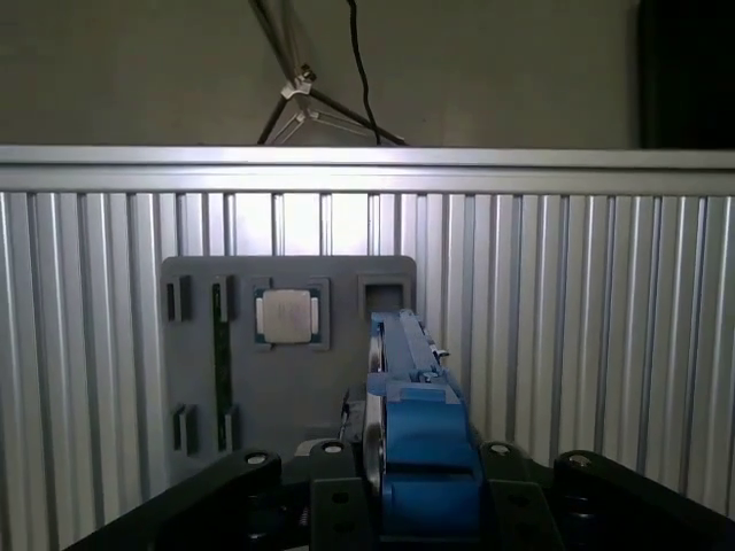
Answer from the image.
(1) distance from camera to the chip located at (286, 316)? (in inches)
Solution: It's roughly 13.9 in from the lens.
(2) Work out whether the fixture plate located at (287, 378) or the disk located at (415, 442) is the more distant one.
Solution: The fixture plate is the more distant one.
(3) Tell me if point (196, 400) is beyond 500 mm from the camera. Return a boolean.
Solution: false
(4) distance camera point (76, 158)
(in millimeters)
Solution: Estimated at 358 mm.
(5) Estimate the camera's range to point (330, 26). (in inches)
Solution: It's 43.8 in away.
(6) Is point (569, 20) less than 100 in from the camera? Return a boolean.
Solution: true
